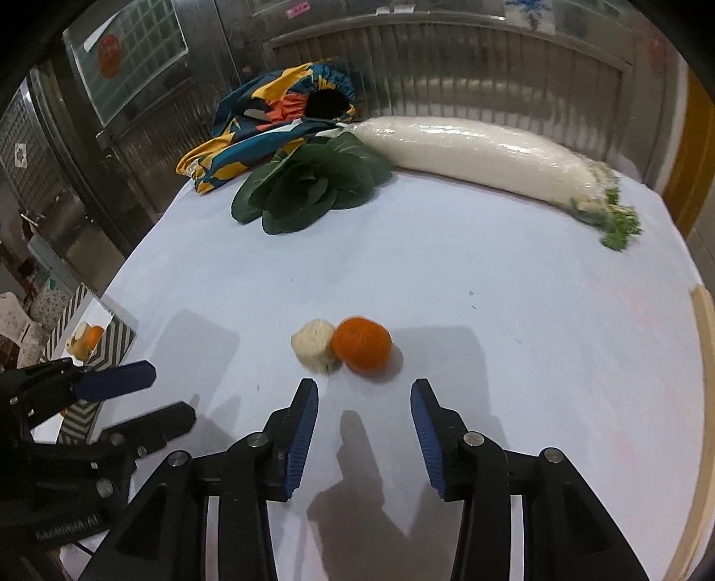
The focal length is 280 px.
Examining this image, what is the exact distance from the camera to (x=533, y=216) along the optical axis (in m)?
0.211

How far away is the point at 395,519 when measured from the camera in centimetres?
11.5

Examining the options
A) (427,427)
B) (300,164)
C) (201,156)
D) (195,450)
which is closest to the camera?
(427,427)

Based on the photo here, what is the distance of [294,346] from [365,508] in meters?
0.103

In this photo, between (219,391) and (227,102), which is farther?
(227,102)

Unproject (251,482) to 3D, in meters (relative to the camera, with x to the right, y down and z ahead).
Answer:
(-0.028, 0.043, 0.059)

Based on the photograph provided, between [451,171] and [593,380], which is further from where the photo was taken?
[451,171]

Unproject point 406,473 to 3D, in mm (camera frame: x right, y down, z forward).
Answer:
(25, 82, 128)

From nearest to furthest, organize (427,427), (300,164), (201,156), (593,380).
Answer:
(427,427) → (593,380) → (300,164) → (201,156)

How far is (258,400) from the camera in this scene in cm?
16.5

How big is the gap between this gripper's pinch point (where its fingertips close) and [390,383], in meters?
0.033

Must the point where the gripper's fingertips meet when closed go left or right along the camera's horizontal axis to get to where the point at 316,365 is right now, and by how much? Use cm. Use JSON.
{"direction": "left", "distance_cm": 2.7}

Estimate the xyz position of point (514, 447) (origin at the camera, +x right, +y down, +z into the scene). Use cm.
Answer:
(8.6, 7.1, 12.3)

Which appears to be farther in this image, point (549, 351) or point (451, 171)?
point (451, 171)

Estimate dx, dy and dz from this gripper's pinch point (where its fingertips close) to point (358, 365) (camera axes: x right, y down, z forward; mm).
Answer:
(-2, -11, 16)

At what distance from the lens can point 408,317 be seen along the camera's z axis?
179 millimetres

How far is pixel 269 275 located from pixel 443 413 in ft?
0.602

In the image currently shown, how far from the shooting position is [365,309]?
0.188m

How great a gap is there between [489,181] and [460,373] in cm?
20.0

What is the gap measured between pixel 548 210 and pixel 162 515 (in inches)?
13.30

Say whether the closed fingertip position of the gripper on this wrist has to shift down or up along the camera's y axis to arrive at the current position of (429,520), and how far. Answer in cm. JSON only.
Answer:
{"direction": "down", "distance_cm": 6.9}

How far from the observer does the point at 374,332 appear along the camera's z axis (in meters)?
0.144

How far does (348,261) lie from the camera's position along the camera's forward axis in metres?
0.215

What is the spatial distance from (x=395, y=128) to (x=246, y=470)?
0.304m

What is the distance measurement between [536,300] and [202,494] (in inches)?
8.44

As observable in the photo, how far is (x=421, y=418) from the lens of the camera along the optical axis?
10.1 centimetres

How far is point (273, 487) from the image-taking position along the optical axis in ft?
0.208
